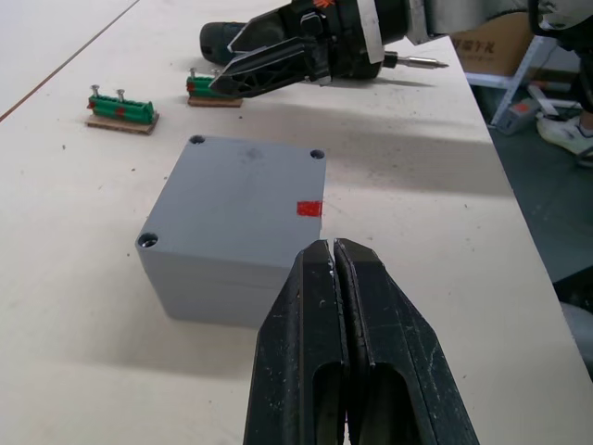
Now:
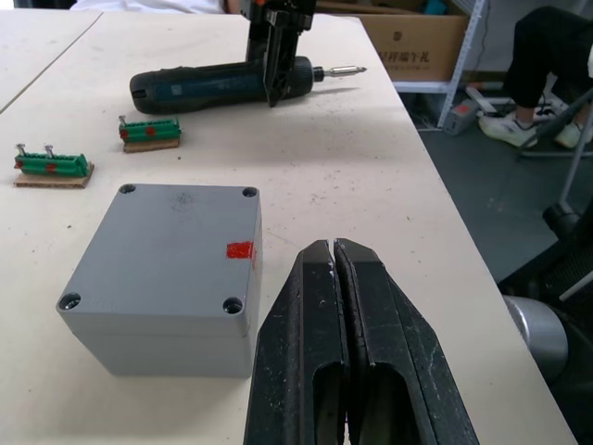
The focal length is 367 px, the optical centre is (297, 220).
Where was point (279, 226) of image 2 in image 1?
[334, 196]
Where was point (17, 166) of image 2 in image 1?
[89, 106]
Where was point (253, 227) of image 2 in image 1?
[321, 188]
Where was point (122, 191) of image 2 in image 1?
[192, 141]
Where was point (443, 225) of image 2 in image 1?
[502, 218]
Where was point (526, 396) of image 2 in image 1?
[573, 400]
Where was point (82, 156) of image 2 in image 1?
[150, 103]
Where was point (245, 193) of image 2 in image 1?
[312, 154]
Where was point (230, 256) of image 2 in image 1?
[300, 213]
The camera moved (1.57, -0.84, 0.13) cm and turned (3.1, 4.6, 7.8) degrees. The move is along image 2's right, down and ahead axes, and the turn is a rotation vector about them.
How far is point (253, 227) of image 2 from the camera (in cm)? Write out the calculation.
In image 1: (321, 188)
Lens distortion: small
With the camera's turn undone = (321, 188) rotated by (-3.1, -4.6, -7.8) degrees = (288, 207)
Disparity in x = 288 - 253 = 35 px
Pixels from centre = 288 - 297 = -9 px
Depth = (focal length · move right - pixels from centre · move ahead) / disparity = (367 · 1.57 - (-9) · 0.13) / 35 = (576.19 - (-1.17)) / 35 = 577.36 / 35 = 16.5 cm
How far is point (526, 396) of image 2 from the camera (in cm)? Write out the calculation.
In image 1: (573, 400)
Lens distortion: small
With the camera's turn undone = (573, 400) rotated by (-3.1, -4.6, -7.8) degrees = (557, 378)
Disparity in x = 557 - 526 = 31 px
Pixels from centre = 557 - 297 = 260 px
Depth = (focal length · move right - pixels from centre · move ahead) / disparity = (367 · 1.57 - 260 · 0.13) / 31 = (576.19 - 33.8) / 31 = 542.39 / 31 = 17.5 cm
